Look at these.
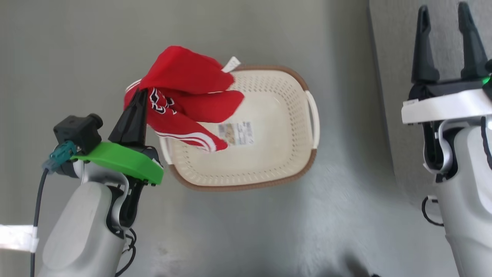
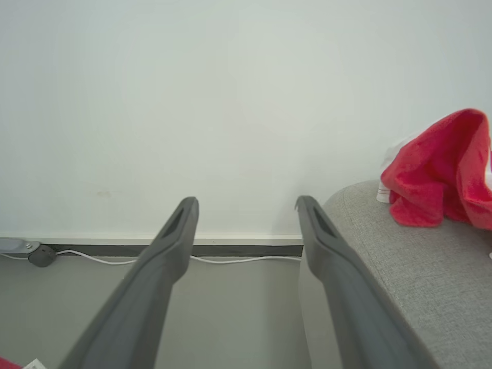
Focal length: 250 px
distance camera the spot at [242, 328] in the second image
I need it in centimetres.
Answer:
approx. 45.7cm
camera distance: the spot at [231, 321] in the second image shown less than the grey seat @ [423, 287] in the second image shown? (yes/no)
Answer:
no
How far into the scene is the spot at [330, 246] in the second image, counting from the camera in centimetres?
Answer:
approx. 8.6cm
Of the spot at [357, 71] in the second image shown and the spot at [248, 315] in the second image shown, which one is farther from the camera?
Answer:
the spot at [248, 315] in the second image shown
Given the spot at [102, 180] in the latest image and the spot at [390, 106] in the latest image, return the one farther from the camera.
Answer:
the spot at [102, 180] in the latest image
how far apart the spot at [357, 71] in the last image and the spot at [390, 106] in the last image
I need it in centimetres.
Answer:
approx. 8.2cm
